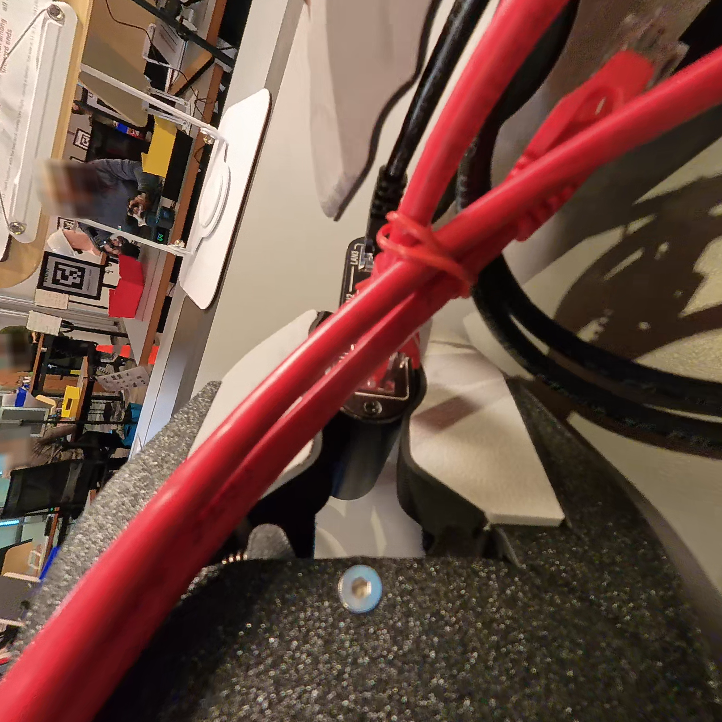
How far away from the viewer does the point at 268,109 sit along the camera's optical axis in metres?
0.324

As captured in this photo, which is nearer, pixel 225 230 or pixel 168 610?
pixel 168 610

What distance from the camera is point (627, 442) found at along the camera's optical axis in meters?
0.096

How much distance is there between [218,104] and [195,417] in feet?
6.119

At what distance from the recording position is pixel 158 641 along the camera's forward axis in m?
0.047

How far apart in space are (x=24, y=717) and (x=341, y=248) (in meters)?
0.201

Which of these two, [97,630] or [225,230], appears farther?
[225,230]

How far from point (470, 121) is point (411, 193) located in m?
0.013

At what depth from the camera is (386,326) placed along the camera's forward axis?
0.207 feet

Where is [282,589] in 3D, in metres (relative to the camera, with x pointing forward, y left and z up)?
(0.051, 0.011, -0.031)

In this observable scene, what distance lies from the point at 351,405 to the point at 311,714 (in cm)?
5.2

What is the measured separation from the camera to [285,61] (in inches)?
12.44

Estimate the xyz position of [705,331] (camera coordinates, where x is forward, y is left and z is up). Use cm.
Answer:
(8.7, -8.4, 0.8)

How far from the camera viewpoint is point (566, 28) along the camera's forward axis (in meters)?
0.071

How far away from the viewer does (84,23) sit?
318mm

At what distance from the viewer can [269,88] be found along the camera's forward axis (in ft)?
1.110

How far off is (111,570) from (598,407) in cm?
10.7

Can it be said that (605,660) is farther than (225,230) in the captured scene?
No

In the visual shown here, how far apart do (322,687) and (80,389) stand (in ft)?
14.559

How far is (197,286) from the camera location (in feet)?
1.342

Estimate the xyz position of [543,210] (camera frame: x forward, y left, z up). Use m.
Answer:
(0.061, -0.032, 0.026)
